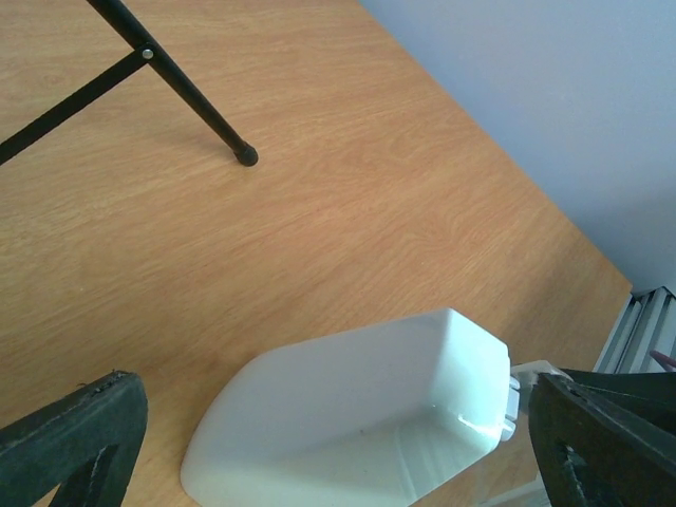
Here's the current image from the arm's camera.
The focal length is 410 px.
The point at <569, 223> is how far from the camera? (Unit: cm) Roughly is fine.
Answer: Close to 59 centimetres.
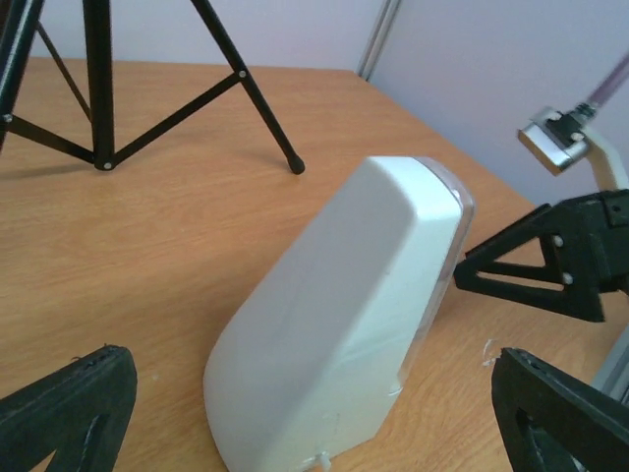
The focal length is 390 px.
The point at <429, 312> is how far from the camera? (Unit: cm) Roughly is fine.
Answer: Close to 18 centimetres.
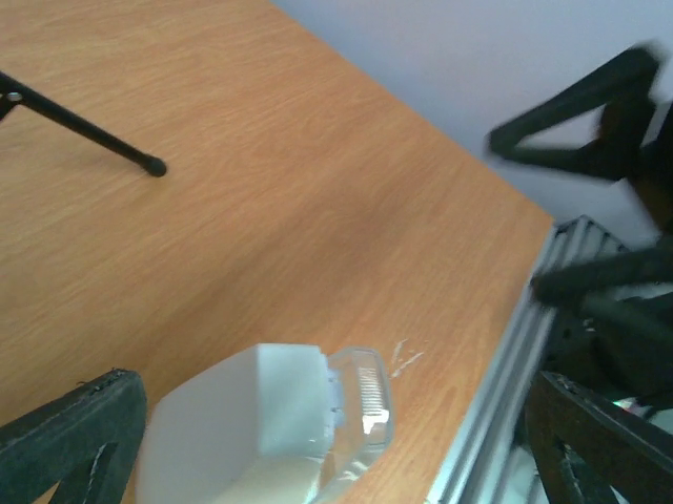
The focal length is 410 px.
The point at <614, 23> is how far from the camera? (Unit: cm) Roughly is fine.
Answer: Close to 48 centimetres.
